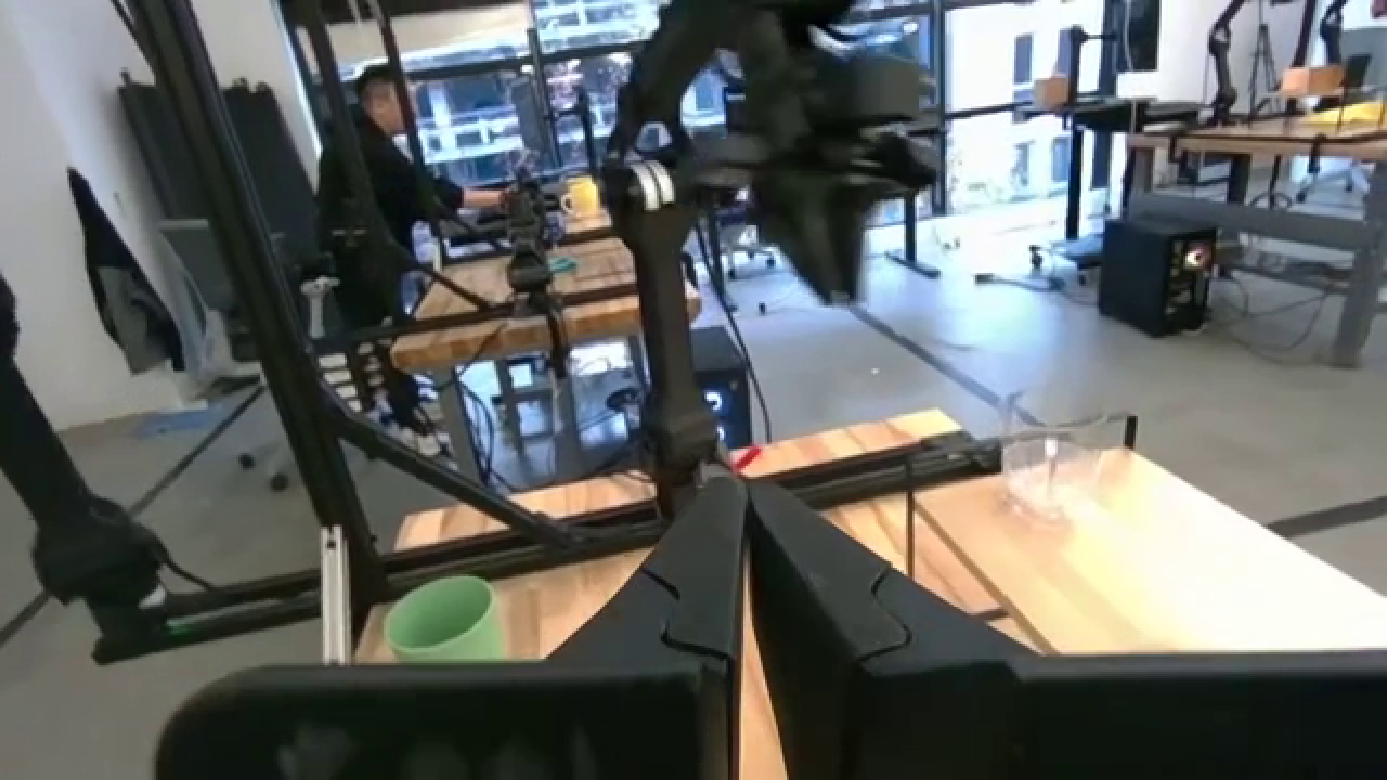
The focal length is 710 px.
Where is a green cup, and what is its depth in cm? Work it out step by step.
Pixel: (445, 620)
Endpoints: (386, 618), (499, 618)
Apparent size = 499 − 386 = 113 px
Physical size ≈ 9.3 cm
Distance from the camera = focal length × physical size ÷ apparent size = 710 × 9.3 ÷ 113 = 58.4 cm
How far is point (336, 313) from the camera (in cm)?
194.3
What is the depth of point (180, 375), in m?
4.025
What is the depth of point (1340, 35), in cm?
300.3
